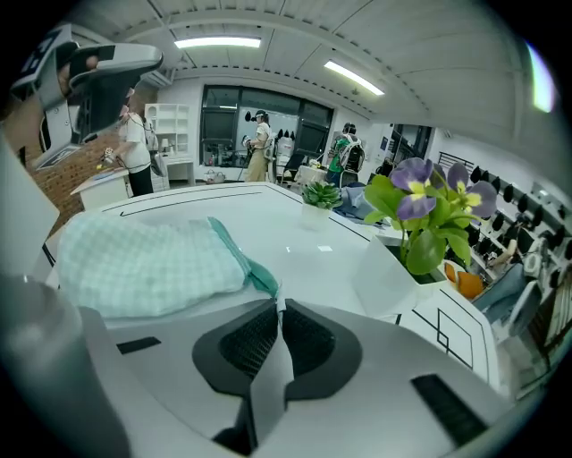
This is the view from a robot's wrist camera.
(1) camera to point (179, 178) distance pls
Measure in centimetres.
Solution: 278.6
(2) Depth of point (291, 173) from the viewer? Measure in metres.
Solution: 2.797
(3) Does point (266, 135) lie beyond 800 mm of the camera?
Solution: yep
